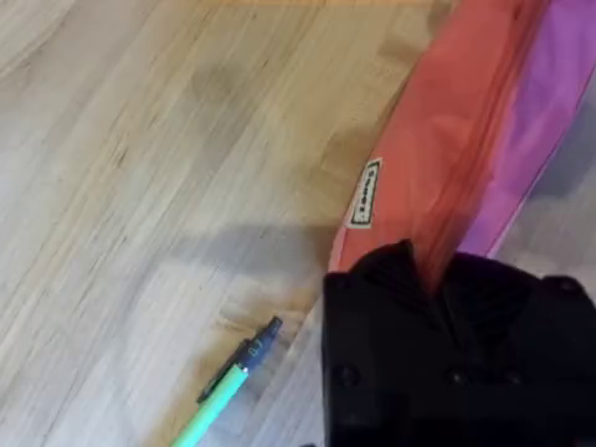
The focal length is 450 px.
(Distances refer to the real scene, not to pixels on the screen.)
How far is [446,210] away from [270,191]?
127 mm

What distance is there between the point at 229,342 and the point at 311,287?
5.7 cm

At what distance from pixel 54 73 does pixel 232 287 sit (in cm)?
17.7

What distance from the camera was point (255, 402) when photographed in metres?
0.256

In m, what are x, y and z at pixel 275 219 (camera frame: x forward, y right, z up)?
(0.272, -0.014, 0.003)

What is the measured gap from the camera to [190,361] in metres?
0.261

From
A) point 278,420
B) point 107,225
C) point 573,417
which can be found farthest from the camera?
point 107,225

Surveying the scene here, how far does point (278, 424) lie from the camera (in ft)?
0.833

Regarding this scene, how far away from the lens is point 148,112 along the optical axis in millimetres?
285

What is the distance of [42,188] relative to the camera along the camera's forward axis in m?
0.281

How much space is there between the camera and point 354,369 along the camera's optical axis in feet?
0.382

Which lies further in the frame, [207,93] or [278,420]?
[207,93]

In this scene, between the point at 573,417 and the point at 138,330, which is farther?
the point at 138,330

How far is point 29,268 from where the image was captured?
273mm

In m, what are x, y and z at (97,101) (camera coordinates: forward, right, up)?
(0.288, -0.125, 0.076)

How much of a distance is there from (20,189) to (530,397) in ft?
0.958

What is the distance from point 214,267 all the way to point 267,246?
34mm

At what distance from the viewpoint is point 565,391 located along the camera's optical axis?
9.8cm

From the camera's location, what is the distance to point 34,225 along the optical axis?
27.7 cm

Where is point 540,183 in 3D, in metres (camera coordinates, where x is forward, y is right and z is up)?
(0.269, 0.147, 0.024)

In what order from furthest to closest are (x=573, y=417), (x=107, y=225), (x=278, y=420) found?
(x=107, y=225), (x=278, y=420), (x=573, y=417)

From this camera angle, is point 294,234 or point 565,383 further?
point 294,234

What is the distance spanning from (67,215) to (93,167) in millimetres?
33
